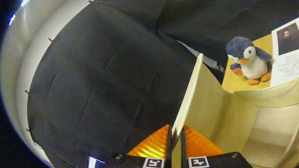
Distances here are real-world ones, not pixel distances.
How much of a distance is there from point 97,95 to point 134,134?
411 mm

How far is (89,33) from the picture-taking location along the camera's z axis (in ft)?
2.787

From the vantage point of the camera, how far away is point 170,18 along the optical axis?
0.757m

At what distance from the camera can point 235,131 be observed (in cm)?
25.7

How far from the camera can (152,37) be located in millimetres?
934

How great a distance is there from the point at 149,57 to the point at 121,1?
0.637 metres

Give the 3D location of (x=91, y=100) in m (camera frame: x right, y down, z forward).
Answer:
(-0.426, 0.142, 0.804)

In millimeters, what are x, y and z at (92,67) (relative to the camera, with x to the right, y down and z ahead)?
(-433, -132, 833)

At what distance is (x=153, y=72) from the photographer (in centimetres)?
91.3

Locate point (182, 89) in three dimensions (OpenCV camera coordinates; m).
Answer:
(0.259, 0.052, 0.937)

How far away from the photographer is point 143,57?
2.986 ft

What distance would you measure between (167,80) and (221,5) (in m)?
0.709

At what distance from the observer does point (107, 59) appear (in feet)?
2.822

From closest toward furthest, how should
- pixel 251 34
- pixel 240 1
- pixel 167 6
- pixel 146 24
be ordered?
pixel 240 1 < pixel 251 34 < pixel 167 6 < pixel 146 24

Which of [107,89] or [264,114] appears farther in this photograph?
[107,89]

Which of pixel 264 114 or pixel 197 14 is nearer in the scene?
pixel 264 114

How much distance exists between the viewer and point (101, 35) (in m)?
0.868

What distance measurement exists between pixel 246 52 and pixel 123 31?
2.965 ft

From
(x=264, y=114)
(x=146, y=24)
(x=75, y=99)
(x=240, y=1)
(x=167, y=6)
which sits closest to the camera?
(x=264, y=114)

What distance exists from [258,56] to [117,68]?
33.25 inches

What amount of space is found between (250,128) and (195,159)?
0.385 m

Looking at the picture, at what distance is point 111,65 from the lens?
861mm

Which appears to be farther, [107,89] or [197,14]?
[107,89]
